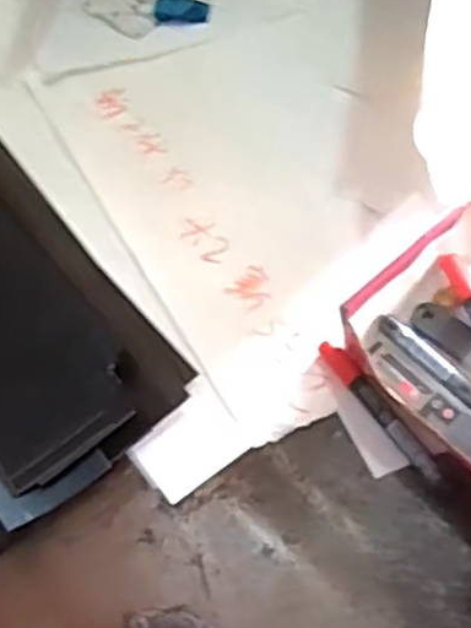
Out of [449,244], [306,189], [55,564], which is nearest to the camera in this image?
[55,564]

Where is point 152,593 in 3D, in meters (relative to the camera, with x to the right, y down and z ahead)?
(-0.051, 0.175, 0.532)

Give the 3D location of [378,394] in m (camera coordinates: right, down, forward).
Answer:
(0.098, 0.055, 0.570)

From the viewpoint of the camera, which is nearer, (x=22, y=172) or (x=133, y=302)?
(x=133, y=302)

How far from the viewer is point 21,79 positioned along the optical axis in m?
0.747

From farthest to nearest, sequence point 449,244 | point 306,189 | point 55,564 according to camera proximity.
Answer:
point 306,189 > point 449,244 > point 55,564

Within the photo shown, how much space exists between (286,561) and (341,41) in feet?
1.519

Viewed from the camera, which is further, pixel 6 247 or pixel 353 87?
pixel 353 87

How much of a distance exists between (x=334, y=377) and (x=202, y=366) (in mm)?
94

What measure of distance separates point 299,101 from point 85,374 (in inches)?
12.26

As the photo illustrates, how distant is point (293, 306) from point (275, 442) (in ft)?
0.356

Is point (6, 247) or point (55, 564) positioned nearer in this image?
point (55, 564)

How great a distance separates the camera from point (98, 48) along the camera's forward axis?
0.765 m

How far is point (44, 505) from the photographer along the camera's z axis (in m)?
0.552

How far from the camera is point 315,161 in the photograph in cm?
69.3

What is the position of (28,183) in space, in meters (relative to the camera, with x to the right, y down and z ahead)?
(-0.162, -0.103, 0.680)

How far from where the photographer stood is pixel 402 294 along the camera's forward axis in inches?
23.59

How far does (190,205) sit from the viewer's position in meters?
0.674

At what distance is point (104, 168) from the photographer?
2.266ft

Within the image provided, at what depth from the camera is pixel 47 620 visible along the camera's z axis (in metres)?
0.530

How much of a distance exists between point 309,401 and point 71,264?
0.205 metres

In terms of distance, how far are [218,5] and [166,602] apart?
1.749 feet

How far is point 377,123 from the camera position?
70.1 cm
